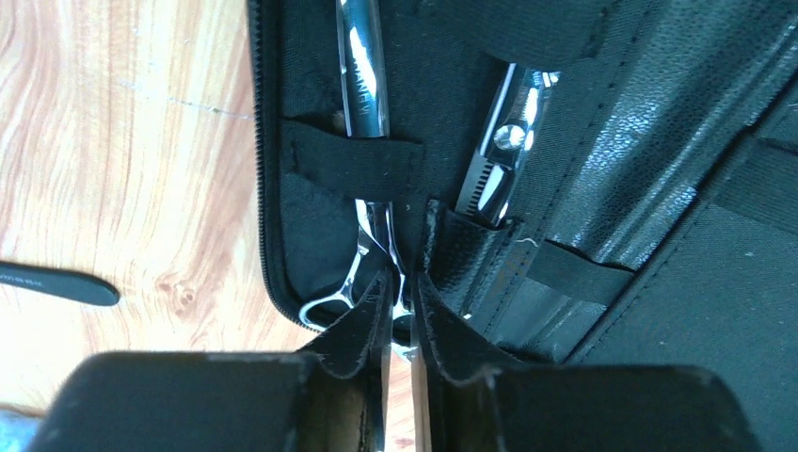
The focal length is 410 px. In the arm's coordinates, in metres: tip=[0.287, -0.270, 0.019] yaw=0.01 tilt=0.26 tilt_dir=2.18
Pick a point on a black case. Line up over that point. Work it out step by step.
Black case: at (632, 268)
Going straight down, the gripper lands at: (403, 274)
Offset right in the image ≈ 0.074 m
Offset up in the image ≈ 0.017 m
Image right, in the arm's axes = (cos(yaw), sin(yaw)) = (cos(0.01), sin(0.01)) = (1.000, 0.010)
Image up, in the arm's axes = (-sin(yaw), cos(yaw)) = (-0.010, 1.000)
Move = offset right · image right + offset up · image up = 0.074 · (1.000, 0.010) + 0.017 · (-0.010, 1.000) = (0.074, 0.018) m
Goal = tip + move = (0.287, -0.270) + (0.074, 0.018) = (0.361, -0.252) m
Length of the move = √(0.074² + 0.018²) = 0.076 m
Lined up before moving (within 0.02 m)? 0.076 ≥ 0.02, so no
